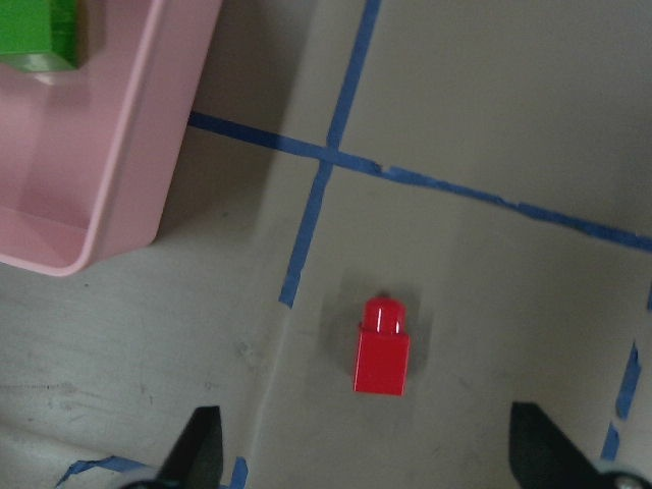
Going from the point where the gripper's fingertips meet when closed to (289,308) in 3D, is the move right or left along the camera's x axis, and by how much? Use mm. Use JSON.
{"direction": "left", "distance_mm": 39}

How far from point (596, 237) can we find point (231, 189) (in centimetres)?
24.6

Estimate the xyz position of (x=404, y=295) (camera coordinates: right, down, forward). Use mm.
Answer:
(49, 37, 316)

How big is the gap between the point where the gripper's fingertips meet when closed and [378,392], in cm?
13.2

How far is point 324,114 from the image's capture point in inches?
12.33

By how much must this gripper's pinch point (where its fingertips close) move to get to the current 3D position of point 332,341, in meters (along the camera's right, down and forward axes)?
(-0.010, 0.008, 0.157)

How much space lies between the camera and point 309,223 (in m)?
0.315

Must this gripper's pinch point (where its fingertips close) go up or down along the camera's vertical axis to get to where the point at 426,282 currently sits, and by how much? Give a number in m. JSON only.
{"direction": "up", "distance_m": 0.032}

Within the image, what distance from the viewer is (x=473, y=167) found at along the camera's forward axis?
31.3 cm

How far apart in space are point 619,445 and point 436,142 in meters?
0.240

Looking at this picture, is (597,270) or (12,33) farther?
(597,270)

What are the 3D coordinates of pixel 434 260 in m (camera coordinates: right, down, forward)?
(0.068, 0.013, 0.315)

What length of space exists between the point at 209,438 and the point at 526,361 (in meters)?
0.250

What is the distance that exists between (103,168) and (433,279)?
232 mm

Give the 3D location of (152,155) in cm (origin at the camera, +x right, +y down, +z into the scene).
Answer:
(-9.9, -4.7, 25.9)

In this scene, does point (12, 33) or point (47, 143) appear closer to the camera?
point (12, 33)

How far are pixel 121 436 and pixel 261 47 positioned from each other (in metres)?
0.279

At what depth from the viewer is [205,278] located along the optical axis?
12.45 inches

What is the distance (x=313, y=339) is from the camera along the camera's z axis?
0.317 m

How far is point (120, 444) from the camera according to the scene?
31.9cm

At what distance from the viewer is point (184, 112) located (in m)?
0.294

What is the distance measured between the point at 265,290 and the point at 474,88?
0.194 metres

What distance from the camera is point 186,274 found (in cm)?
31.6

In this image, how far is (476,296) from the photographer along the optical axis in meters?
0.315
